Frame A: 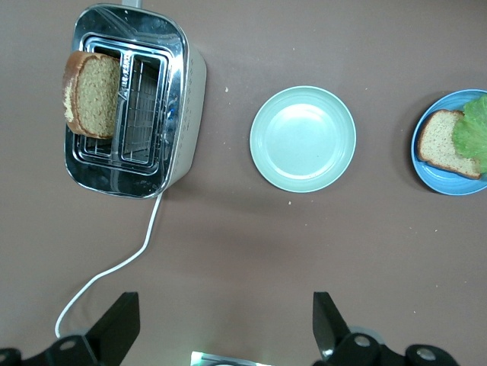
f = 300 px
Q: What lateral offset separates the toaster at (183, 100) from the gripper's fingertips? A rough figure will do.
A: Left by 75 millimetres.
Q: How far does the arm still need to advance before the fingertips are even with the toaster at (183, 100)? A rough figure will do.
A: Roughly 248 millimetres.
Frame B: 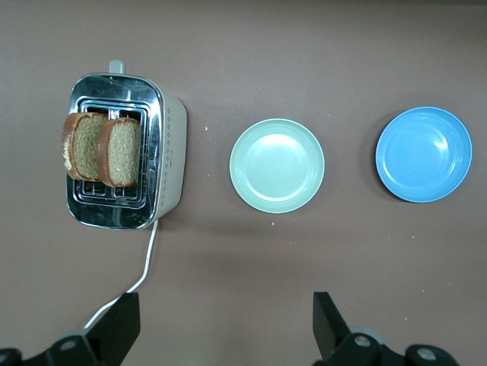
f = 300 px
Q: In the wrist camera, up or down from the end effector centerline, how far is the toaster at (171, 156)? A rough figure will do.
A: Up by 83 millimetres.
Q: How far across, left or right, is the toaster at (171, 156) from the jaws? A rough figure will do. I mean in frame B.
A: Left by 125 millimetres.
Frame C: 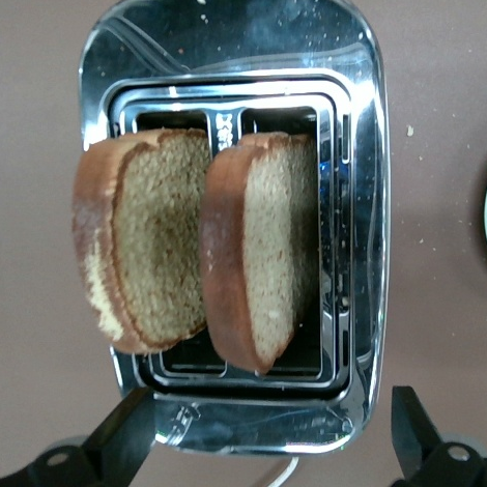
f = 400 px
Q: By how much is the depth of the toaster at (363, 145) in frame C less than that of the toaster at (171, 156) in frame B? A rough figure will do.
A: 342 millimetres.
